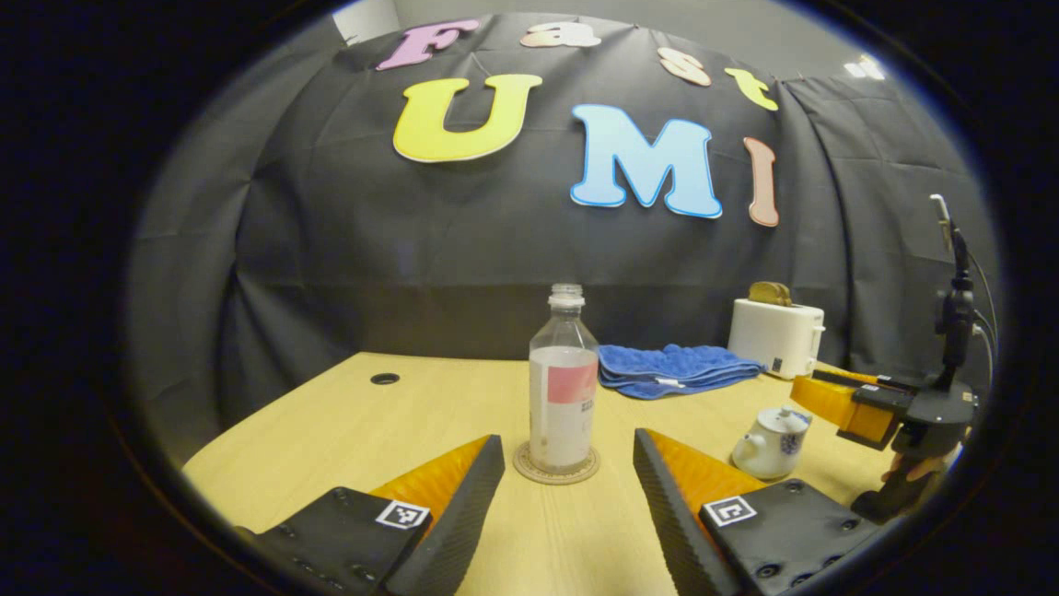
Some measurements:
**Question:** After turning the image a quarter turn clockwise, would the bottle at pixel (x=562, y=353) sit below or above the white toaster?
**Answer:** Above

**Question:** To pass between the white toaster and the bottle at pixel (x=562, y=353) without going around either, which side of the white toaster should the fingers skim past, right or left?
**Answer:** Left

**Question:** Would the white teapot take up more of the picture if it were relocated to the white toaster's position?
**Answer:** No

